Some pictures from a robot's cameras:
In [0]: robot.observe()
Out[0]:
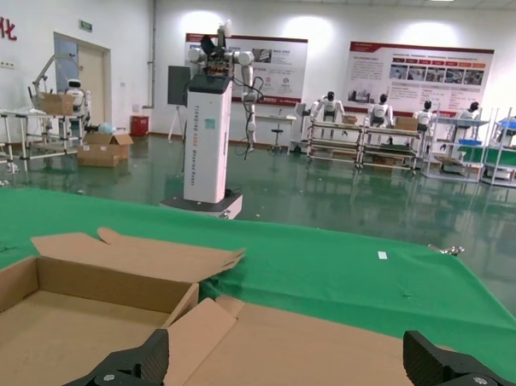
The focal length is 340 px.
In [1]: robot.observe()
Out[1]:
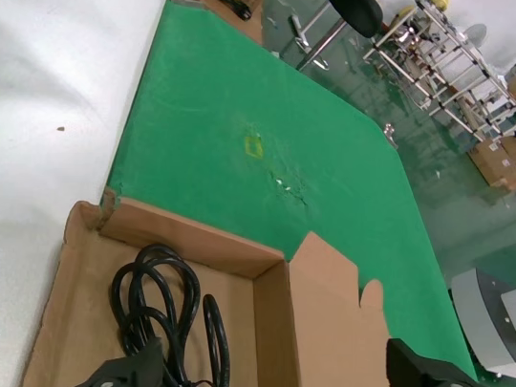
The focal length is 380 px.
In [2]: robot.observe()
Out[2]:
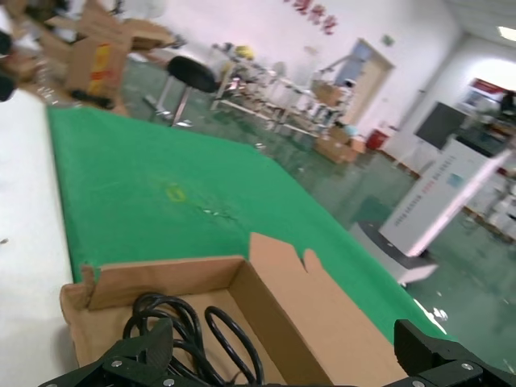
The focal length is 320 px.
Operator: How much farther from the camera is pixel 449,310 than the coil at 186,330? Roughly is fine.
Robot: 2.2 metres
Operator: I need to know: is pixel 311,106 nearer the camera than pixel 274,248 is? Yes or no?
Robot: no
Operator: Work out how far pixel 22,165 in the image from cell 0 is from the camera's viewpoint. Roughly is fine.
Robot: 4.4 metres
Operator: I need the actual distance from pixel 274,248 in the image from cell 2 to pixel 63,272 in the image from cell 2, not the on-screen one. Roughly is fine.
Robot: 0.3 metres
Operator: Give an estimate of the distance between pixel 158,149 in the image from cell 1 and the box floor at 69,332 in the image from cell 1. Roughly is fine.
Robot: 0.2 metres
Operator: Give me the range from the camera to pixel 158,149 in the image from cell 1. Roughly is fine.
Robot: 0.4 metres
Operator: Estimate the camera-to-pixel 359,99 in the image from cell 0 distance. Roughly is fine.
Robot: 6.4 metres
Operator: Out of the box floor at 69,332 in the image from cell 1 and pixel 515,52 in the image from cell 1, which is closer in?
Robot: the box floor at 69,332 in the image from cell 1
